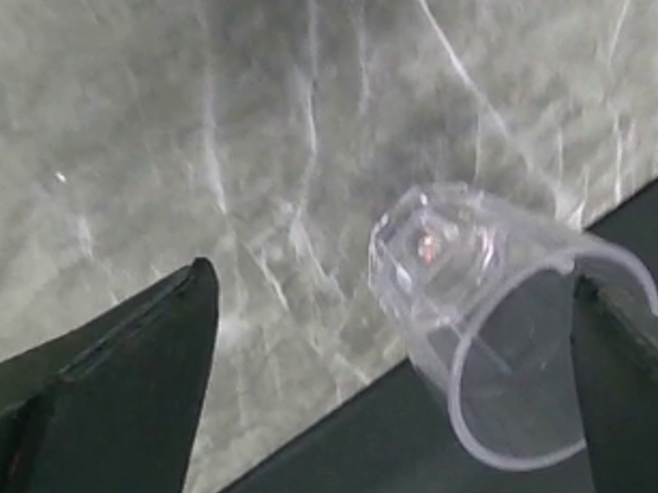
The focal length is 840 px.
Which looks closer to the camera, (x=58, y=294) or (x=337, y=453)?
(x=58, y=294)

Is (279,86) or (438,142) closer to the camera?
(279,86)

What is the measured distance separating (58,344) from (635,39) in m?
0.222

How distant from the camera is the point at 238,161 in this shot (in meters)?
0.234

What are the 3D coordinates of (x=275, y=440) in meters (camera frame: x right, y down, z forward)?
(-0.016, 0.062, 0.277)

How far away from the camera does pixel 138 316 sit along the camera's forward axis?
0.122 metres

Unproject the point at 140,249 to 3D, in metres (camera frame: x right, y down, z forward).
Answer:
(-0.050, 0.001, 0.235)

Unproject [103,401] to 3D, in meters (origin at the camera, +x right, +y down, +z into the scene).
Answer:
(-0.026, 0.018, 0.105)

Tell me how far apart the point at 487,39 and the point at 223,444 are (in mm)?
149

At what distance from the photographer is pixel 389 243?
26.3cm

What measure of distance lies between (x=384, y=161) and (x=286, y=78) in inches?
1.62

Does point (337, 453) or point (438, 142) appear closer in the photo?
point (438, 142)

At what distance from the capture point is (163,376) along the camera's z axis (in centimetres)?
12.6

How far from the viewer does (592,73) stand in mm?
266

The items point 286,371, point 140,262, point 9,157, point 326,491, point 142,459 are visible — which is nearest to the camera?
point 142,459

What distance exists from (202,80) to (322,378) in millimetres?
105

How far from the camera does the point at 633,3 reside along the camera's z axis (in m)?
0.261

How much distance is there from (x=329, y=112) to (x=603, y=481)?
0.473 ft

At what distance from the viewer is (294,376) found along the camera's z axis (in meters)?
0.270

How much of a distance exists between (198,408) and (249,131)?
0.342 ft

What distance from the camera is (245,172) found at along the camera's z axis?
0.777 feet

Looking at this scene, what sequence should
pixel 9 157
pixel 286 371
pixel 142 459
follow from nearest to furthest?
pixel 142 459 → pixel 9 157 → pixel 286 371

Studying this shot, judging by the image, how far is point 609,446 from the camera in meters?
0.115
